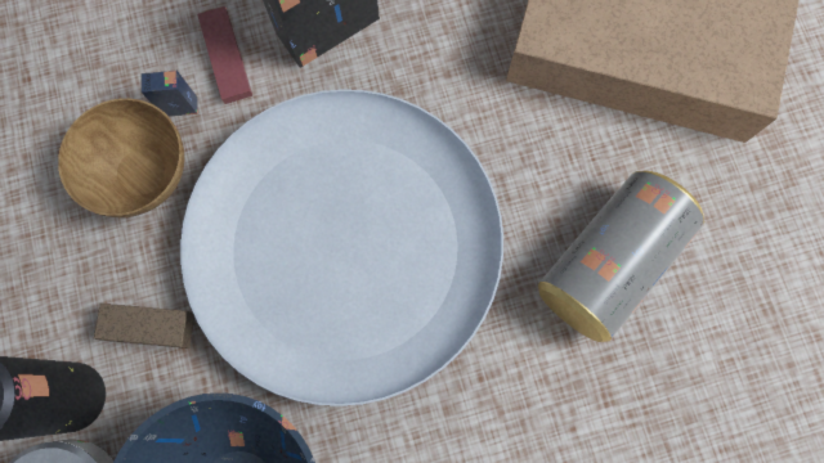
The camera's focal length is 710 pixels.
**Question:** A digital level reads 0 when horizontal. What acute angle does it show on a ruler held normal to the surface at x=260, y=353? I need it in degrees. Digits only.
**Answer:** 63

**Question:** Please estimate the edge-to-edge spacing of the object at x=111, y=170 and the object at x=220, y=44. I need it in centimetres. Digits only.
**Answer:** 4.8

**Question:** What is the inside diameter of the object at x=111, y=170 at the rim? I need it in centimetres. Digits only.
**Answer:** 9.2

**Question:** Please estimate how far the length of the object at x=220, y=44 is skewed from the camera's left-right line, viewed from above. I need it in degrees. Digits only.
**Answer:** 72

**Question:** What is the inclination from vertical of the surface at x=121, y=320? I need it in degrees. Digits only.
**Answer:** 90

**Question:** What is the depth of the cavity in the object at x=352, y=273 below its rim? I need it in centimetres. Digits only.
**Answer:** 2.6

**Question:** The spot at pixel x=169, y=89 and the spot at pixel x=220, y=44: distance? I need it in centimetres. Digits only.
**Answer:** 7.7

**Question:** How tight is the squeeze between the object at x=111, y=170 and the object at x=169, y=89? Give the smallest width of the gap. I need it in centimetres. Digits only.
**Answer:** 0.4

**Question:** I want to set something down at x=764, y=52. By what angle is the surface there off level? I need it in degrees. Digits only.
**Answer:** 0

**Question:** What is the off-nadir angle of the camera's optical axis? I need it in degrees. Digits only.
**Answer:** 13

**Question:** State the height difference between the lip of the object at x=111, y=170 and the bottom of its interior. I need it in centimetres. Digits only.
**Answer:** 4.2

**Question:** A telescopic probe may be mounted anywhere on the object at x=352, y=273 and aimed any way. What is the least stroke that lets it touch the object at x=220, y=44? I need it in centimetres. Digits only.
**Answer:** 3.6

